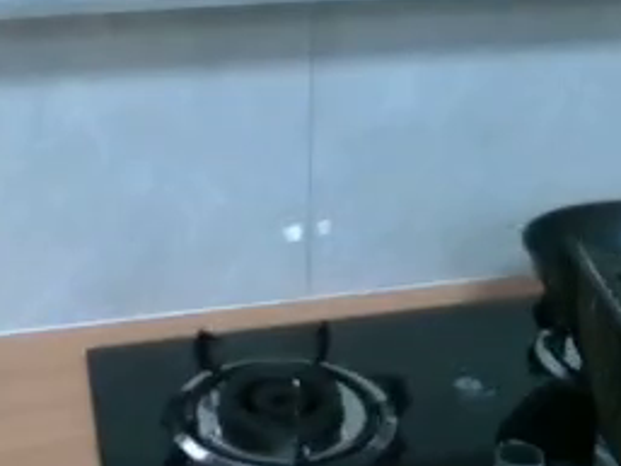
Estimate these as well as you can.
1. depth check: the point at (511, 228) vs the point at (32, 411), which is farther
The point at (511, 228)
2. depth from camera for the point at (397, 223)
40.6 in
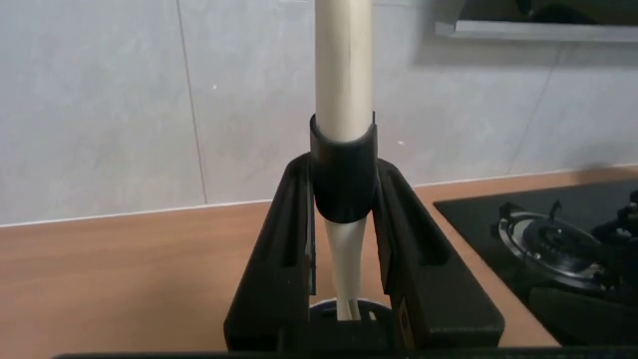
3. depth check: the point at (79, 212) vs the point at (77, 240), which is farther
The point at (79, 212)
4. depth from camera for the point at (262, 113)
25.0 in
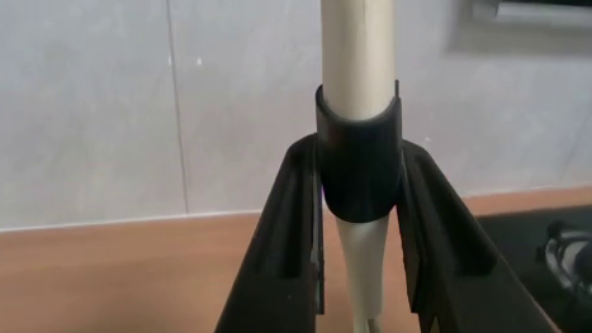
5. depth check: the point at (164, 310) vs the point at (487, 201), which is farther
The point at (487, 201)
6. depth from camera for the point at (64, 257)
23.5 in
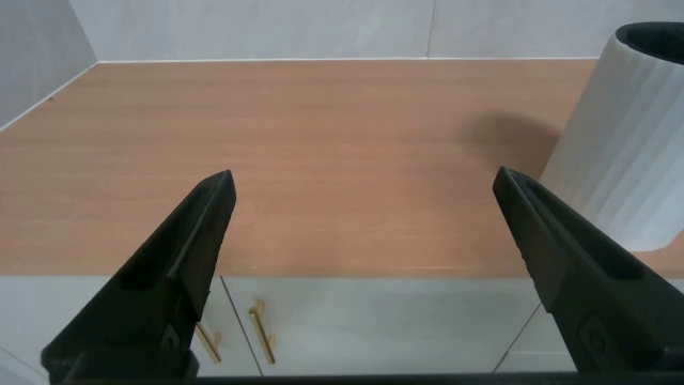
7. depth check: the point at (175, 17) vs the holder at (631, 127), which is farther
The point at (175, 17)
8. depth from camera for the point at (523, 56)
32.0 in
